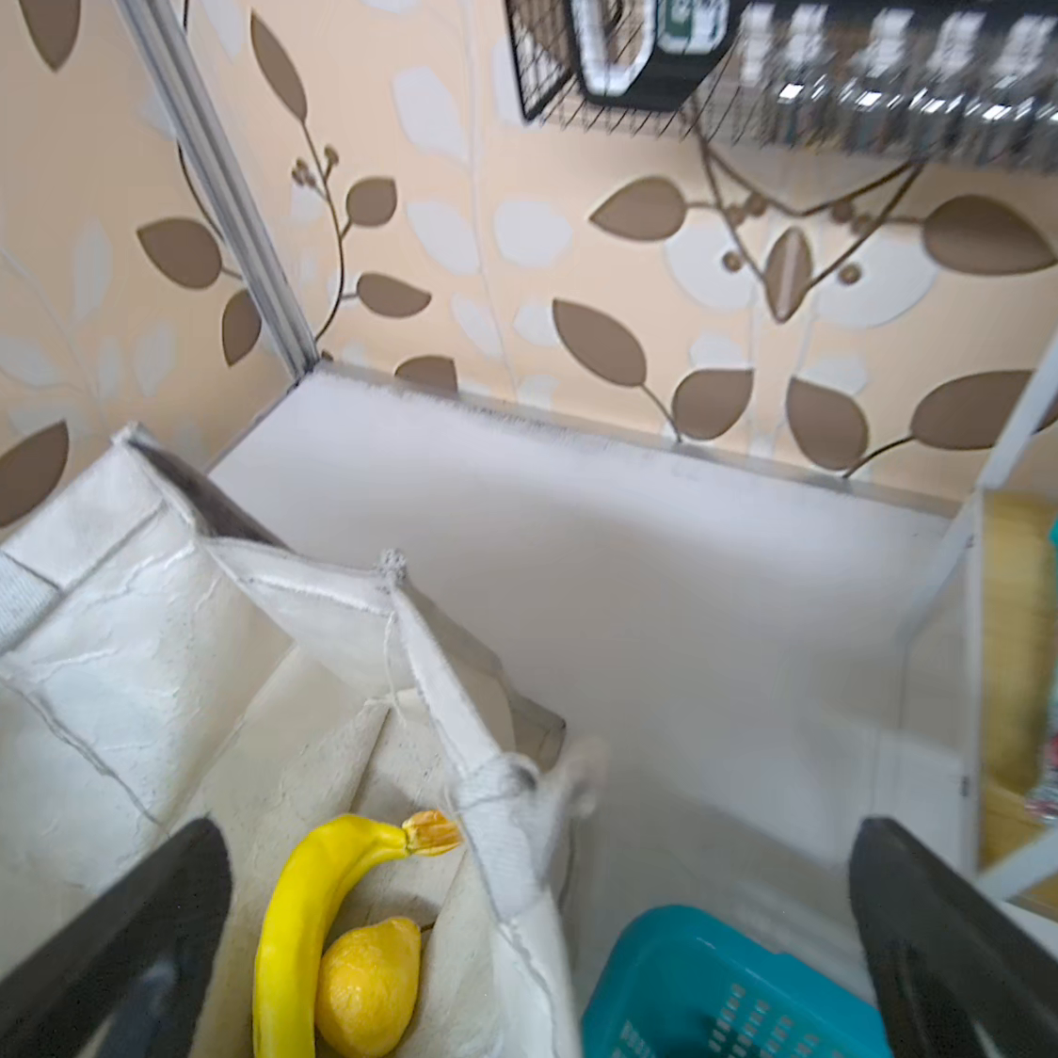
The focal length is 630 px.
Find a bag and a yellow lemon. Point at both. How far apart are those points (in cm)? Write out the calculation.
Bag: pixel (184, 677), depth ≈ 31.1 cm
Yellow lemon: pixel (372, 959), depth ≈ 33.7 cm
Difference across the image ≈ 17.1 cm
Depth difference = 33.7 - 31.1 = 2.6 cm
Straight-line distance = √(difference across the image² + depth difference²) = √(17.1² + 2.6²) = 17.3 cm
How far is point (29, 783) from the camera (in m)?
0.287
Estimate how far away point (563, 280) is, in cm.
59.9
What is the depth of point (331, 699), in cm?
42.6
